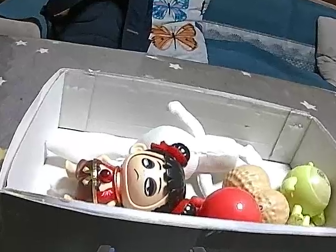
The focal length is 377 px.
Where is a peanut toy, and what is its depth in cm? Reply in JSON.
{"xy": [260, 189], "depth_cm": 30.6}
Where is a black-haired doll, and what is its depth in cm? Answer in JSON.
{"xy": [149, 180], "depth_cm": 26.7}
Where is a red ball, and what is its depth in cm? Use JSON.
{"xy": [231, 206], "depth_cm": 27.1}
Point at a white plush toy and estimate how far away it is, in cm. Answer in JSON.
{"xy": [200, 138], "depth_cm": 33.9}
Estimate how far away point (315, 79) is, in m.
1.72
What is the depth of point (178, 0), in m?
1.53
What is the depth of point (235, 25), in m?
1.81
